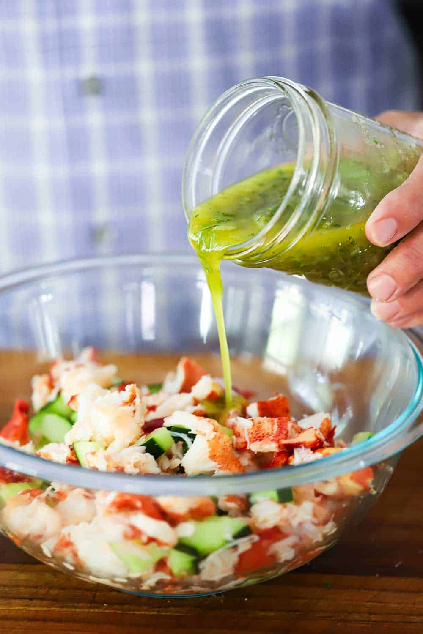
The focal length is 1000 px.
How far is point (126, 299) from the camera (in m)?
0.55
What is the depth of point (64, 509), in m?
0.37
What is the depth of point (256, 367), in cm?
54.2
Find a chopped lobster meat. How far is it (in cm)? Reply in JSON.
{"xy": [210, 451], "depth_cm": 39.2}
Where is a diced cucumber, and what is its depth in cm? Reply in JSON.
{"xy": [215, 533], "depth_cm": 35.9}
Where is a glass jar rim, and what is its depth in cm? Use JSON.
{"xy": [312, 118], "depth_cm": 40.4}
